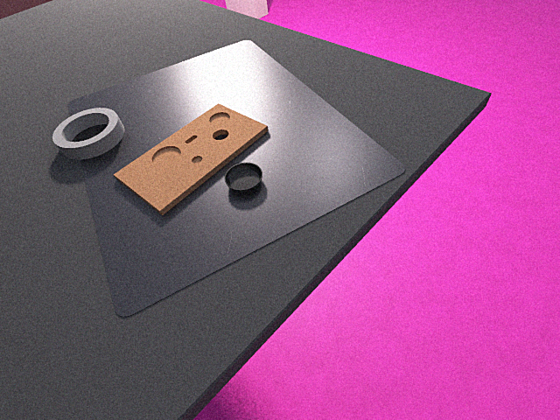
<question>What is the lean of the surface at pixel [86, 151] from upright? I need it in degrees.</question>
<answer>Around 0°</answer>
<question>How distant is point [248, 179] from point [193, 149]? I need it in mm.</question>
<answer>Around 109 millimeters</answer>
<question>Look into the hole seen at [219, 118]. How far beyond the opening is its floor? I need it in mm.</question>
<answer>Around 4 millimeters</answer>
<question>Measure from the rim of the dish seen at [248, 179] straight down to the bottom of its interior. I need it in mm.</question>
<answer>Around 9 millimeters</answer>
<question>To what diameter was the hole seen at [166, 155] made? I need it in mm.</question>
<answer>Around 44 millimeters</answer>
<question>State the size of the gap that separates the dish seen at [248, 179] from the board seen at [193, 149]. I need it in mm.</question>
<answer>Around 21 millimeters</answer>
